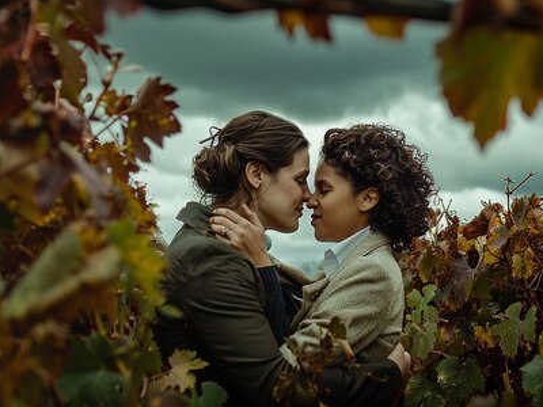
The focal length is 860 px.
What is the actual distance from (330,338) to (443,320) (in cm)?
247

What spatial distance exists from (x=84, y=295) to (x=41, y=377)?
0.86 ft

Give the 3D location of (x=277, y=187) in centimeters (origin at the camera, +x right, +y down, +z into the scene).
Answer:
(3, -7, 357)

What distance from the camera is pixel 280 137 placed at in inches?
140

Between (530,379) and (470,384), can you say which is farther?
(470,384)

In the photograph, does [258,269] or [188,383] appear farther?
[258,269]

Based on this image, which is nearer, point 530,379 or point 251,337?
point 251,337

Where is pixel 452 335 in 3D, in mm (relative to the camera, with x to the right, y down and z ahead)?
(1012, 739, 4757)

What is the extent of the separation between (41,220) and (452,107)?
29.0 inches

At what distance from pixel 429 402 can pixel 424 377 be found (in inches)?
6.0

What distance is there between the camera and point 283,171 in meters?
3.57

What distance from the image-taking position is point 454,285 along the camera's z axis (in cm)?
450

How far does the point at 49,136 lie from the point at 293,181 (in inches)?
96.9

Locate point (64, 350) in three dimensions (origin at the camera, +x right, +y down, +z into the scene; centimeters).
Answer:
(-28, 20, 119)

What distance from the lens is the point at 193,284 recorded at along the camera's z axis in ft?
9.30

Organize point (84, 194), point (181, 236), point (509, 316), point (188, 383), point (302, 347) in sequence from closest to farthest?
point (84, 194) → point (188, 383) → point (302, 347) → point (181, 236) → point (509, 316)

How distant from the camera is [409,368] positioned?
332 centimetres

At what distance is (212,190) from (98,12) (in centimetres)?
271

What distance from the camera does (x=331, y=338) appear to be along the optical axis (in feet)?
7.86

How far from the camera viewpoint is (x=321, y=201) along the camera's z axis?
398cm

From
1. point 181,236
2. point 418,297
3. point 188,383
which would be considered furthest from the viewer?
point 418,297

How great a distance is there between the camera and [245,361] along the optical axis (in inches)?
109

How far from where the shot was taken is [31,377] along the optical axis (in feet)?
4.05
